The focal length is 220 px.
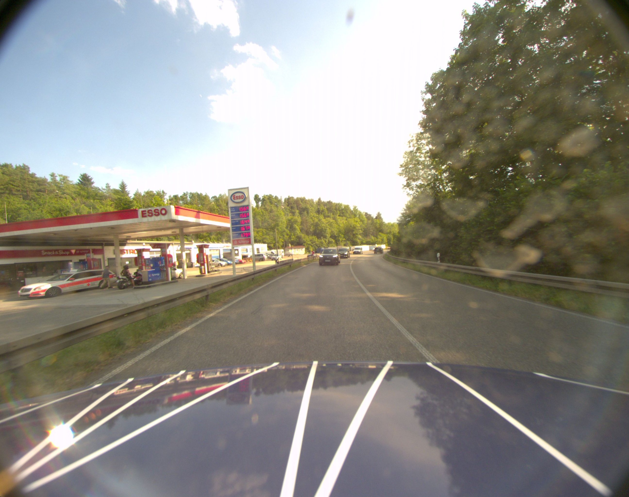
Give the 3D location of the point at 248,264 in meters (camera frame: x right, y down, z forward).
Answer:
(-12.90, 2.50, 42.31)

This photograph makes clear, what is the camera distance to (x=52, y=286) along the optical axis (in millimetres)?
14102

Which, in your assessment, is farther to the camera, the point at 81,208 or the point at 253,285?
the point at 81,208

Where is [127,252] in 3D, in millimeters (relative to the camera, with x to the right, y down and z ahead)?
(-22747, 179, 26724)

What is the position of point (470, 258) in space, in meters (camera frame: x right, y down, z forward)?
(7.46, 0.38, 10.64)

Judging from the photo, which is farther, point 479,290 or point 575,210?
point 479,290

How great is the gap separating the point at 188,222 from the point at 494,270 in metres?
18.4

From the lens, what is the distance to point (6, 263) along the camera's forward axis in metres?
17.3

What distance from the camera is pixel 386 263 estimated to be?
23.1 meters

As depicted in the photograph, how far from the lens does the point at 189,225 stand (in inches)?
738

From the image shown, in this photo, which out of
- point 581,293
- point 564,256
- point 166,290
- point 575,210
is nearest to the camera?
point 581,293

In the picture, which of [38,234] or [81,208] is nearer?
[38,234]

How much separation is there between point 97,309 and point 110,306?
44cm

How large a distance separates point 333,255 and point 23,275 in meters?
25.9

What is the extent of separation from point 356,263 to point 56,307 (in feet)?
71.9

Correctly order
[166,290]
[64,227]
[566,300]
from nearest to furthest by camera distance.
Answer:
[566,300] → [166,290] → [64,227]

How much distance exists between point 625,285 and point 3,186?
124 m

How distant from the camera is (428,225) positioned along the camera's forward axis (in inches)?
712

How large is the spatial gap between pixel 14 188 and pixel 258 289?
111677 mm

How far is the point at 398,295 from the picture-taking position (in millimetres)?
7855

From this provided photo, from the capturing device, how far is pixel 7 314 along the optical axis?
1023 cm

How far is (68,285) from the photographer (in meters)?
14.9

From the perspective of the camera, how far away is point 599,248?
6.29 m
